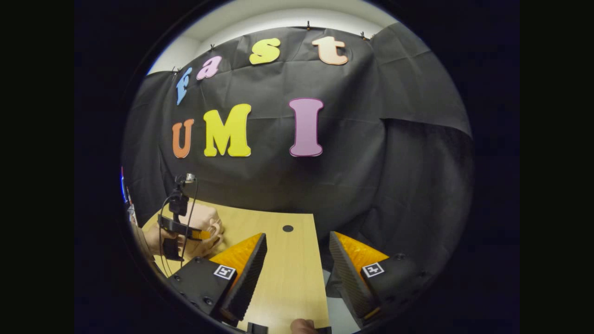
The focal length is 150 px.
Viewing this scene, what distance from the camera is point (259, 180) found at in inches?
33.05

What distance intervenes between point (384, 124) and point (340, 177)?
442mm

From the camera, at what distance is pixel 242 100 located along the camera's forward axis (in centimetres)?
68.5

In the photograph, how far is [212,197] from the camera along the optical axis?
35.86 inches

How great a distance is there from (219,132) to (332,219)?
894 mm

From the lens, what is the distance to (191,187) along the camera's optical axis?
0.903 m

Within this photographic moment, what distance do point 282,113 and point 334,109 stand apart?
27.0cm

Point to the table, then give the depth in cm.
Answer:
(283,269), 49.0 cm

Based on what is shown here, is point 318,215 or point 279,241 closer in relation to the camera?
point 279,241

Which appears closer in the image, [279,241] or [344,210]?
[279,241]

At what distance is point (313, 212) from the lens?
35.48 inches

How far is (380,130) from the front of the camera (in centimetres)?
71.8

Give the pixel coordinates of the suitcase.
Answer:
(206, 218)

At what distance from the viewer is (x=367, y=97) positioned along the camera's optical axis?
0.660 meters

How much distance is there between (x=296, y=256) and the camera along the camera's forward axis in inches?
22.17

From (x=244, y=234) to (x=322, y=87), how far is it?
92.7 centimetres

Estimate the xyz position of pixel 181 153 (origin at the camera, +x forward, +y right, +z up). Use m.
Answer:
(0.831, -0.784, 0.219)

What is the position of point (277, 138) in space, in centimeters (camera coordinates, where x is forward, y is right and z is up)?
(74.8, -8.7, 24.4)
